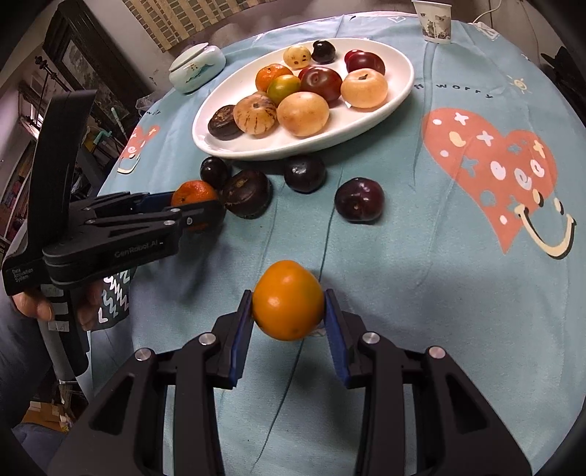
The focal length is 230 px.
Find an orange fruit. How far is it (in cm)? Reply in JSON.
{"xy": [288, 301], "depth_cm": 10.1}
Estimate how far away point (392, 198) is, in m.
0.142
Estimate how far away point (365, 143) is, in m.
0.167
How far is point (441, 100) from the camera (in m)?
0.156
